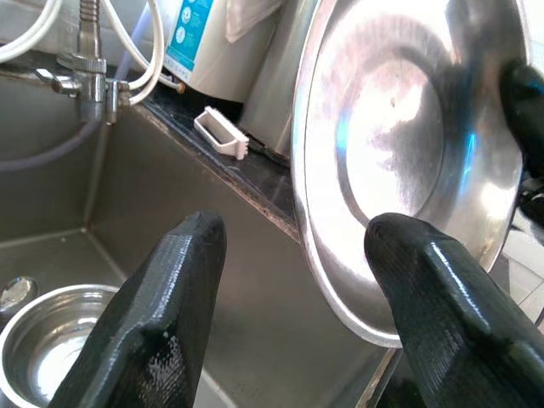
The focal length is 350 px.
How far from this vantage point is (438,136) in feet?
0.694

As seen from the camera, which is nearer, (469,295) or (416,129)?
(469,295)

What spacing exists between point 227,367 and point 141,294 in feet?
1.201

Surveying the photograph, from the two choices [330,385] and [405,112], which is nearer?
[405,112]

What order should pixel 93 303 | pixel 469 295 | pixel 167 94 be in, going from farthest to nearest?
1. pixel 167 94
2. pixel 93 303
3. pixel 469 295

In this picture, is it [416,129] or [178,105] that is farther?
[178,105]

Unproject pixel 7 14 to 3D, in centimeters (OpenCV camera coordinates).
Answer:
(-26.9, -18.8, 34.2)

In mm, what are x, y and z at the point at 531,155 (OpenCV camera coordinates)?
(162, -28, 209)

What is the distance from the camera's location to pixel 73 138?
0.402 meters

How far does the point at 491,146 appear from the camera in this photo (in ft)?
0.721

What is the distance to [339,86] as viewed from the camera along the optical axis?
0.150 m

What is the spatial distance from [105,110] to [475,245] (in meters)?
0.301

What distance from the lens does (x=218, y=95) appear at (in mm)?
443

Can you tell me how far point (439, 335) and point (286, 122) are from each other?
1.185ft

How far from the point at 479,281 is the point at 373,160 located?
4.66 inches

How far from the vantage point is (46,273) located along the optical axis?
415 millimetres

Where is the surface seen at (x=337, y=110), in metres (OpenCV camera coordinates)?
(0.029, -0.040, 0.152)

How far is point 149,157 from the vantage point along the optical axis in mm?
391

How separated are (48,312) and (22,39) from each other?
276mm

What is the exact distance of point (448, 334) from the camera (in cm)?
6.1

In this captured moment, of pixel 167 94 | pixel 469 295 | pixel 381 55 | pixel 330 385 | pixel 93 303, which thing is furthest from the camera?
pixel 167 94

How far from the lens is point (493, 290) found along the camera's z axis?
61 mm

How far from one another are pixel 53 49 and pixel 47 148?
0.358ft
